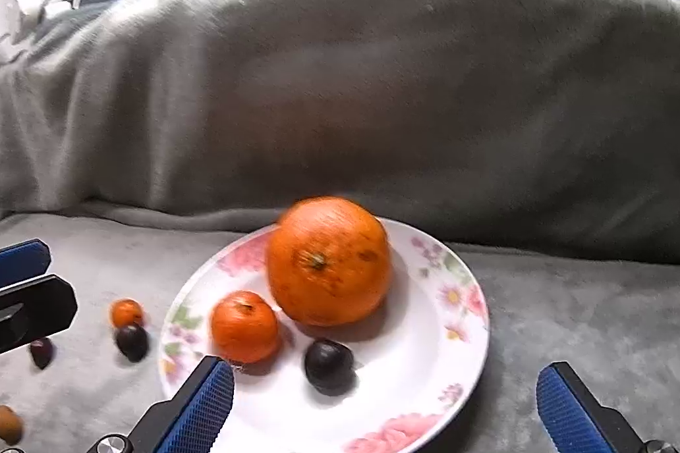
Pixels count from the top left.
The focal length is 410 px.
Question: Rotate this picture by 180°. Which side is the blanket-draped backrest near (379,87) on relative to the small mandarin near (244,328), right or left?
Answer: left

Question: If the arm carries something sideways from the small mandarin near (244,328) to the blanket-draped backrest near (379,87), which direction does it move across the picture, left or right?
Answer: right

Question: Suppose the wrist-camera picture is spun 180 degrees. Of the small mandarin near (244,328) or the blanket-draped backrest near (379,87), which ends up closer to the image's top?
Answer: the small mandarin

